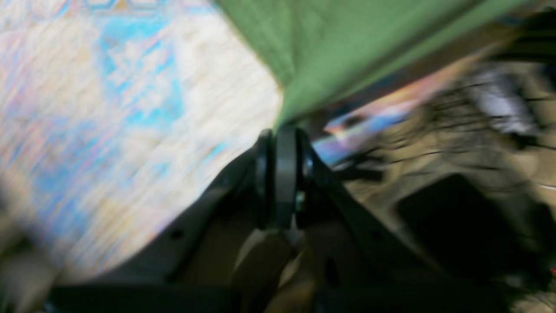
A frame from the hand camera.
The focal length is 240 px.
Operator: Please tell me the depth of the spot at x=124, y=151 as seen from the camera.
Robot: 24.4 cm.
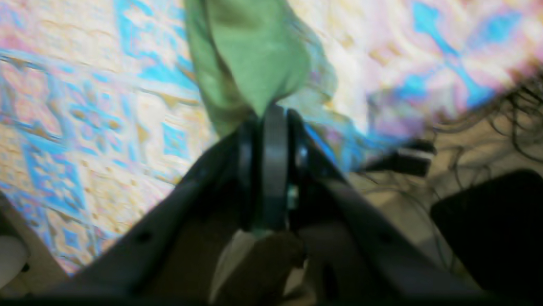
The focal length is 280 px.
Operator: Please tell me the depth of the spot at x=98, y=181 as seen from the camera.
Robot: 29.8 cm.
